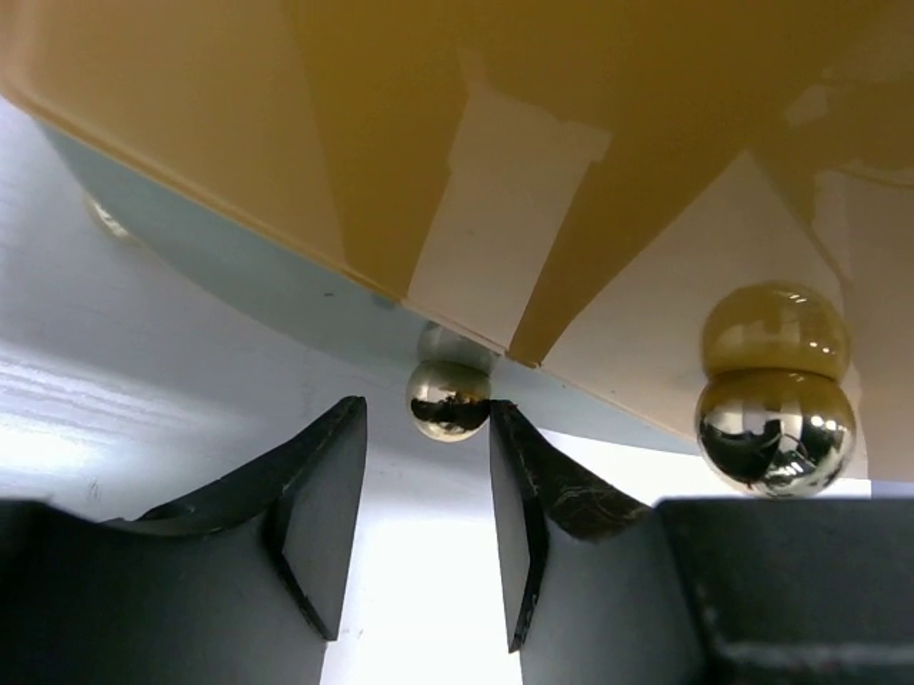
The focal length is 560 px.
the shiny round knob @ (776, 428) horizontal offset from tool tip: 5.6 centimetres to the right
